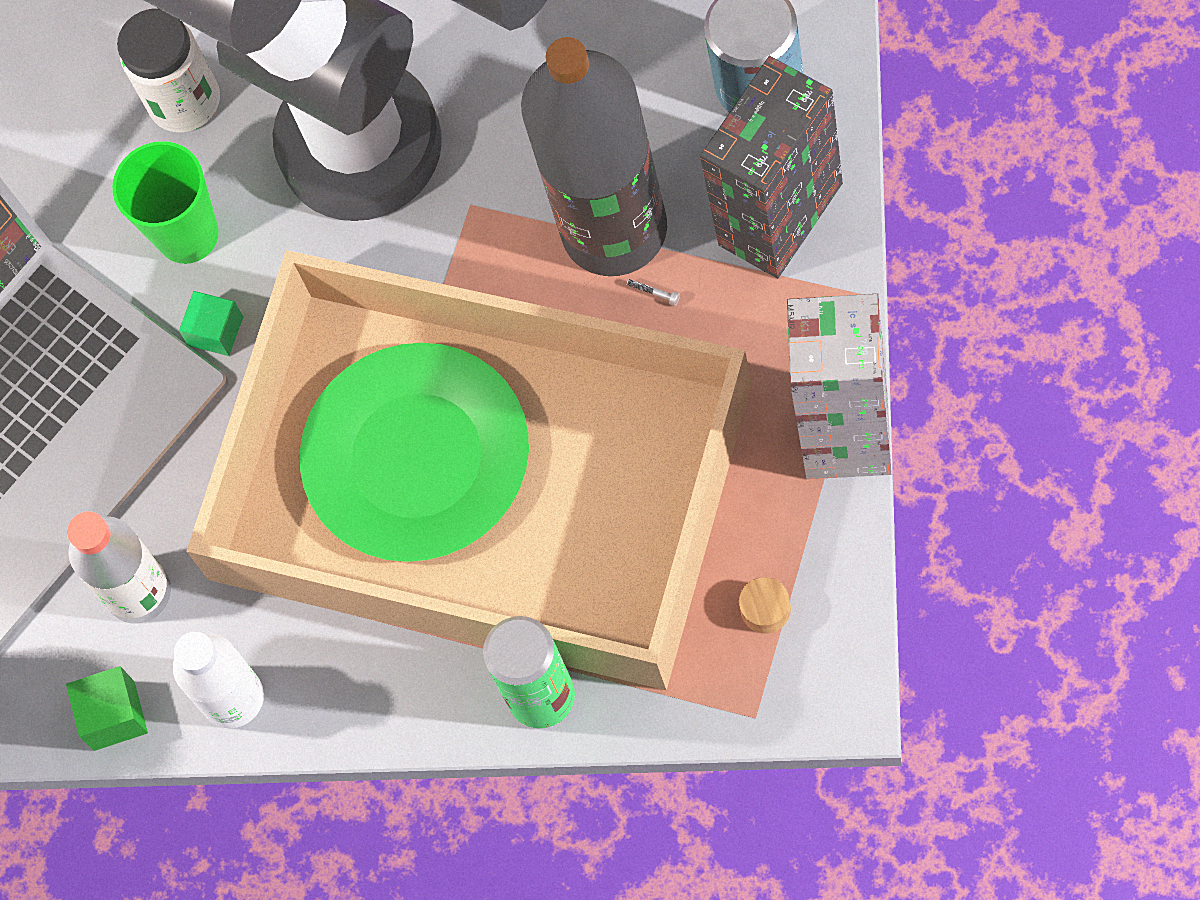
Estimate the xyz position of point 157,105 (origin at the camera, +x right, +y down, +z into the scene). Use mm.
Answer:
(-364, -284, 2679)

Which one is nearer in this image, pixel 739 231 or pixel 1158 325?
pixel 739 231

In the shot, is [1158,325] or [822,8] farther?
[1158,325]

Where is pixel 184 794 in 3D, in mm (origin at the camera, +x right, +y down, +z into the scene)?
(-447, 371, 3501)

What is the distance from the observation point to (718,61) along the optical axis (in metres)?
2.589

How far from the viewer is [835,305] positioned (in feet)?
7.807

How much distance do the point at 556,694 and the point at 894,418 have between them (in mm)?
1170

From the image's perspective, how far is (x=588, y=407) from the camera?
2602 millimetres

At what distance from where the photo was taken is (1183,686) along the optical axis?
11.202 ft

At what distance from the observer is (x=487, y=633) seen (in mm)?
2505

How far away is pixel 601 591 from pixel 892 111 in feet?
4.176

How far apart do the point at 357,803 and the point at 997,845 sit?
679 mm

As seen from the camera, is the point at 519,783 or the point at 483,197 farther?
the point at 519,783

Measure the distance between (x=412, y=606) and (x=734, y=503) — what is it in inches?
10.68

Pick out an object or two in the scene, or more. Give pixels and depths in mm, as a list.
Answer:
- cylinder [764, 605]: 2509 mm

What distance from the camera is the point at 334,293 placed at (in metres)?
2.638

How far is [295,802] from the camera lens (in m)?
3.484

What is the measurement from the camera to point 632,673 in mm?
2498
